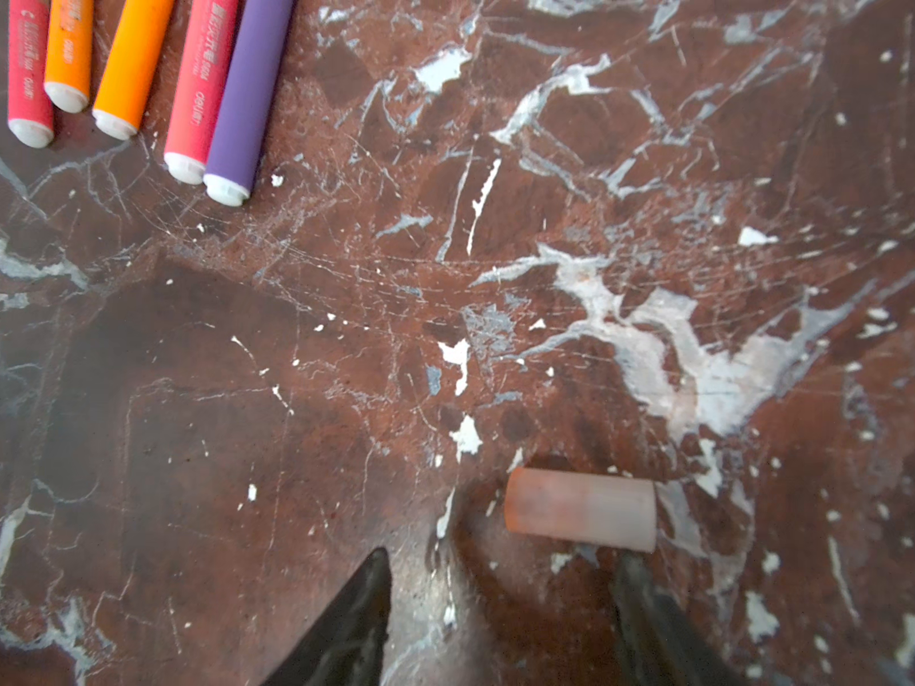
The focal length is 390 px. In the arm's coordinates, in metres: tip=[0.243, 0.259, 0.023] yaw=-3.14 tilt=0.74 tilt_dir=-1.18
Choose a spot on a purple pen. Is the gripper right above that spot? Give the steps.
Purple pen: pixel (261, 36)
Spot straight below the gripper: (509, 550)
Gap right in the image: about -0.101 m
Gap up in the image: about 0.181 m
Image right, in the arm's axes = (cos(yaw), sin(yaw)) = (cos(-3.14), sin(-3.14)) = (-1.000, -0.002)
Image up, in the arm's axes = (-sin(yaw), cos(yaw)) = (0.002, -1.000)
Move = gap right * image right + gap up * image up = -0.101 * (-1.000, -0.002) + 0.181 * (0.002, -1.000) = (0.101, -0.181) m
New position = tip + move = (0.243, 0.259) + (0.101, -0.181) = (0.344, 0.078) m
Length of the move = sqrt(0.101^2 + (-0.181)^2) = 0.207 m
Lined up (within 0.02 m)? 0.207 >= 0.02, so no
